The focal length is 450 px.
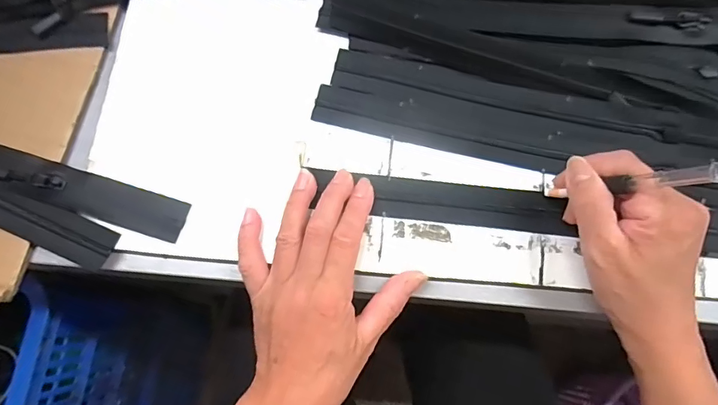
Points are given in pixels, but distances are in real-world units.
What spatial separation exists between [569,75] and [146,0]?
0.338 m

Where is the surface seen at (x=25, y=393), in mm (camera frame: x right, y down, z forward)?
(-324, 186, 438)

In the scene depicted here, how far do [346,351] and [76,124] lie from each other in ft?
0.875

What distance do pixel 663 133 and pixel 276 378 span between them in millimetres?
329

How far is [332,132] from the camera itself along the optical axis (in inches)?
13.55

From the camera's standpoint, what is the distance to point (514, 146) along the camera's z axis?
1.125 ft

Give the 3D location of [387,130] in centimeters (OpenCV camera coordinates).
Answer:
(2.2, -5.5, 34.5)

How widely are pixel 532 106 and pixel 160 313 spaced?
0.658 metres

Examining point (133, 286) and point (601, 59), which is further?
point (133, 286)

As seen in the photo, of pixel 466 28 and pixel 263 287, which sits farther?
pixel 466 28

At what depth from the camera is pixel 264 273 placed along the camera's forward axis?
31.2cm

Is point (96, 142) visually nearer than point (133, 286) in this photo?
Yes

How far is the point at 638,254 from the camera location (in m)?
0.262

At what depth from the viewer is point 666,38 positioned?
341 mm

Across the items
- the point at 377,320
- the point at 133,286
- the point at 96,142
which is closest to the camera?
the point at 377,320

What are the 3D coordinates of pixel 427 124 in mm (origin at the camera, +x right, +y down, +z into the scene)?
(53, -60, 346)

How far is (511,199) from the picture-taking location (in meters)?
0.329

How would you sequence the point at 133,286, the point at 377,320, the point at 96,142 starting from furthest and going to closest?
the point at 133,286 > the point at 96,142 > the point at 377,320

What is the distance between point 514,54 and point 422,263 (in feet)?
0.565

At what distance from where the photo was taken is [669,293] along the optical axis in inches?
10.28

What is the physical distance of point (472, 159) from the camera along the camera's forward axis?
342mm

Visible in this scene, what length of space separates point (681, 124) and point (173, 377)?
0.772 metres

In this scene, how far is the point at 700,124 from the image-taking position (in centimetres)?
33.1
